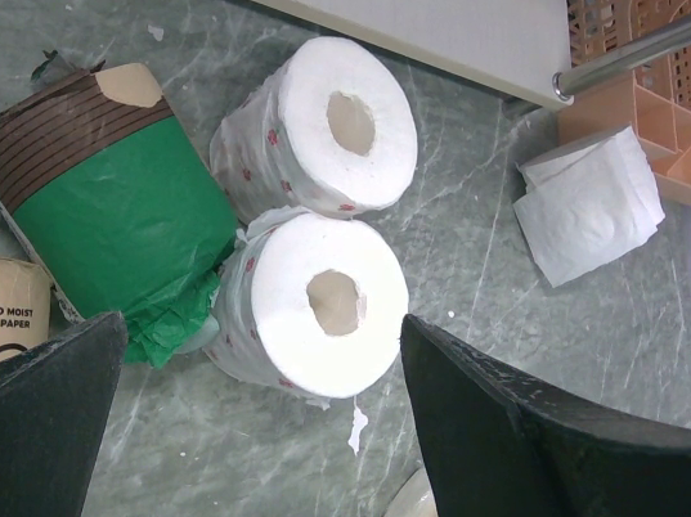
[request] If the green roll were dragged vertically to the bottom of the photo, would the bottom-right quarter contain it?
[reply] no
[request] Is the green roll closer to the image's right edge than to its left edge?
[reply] no
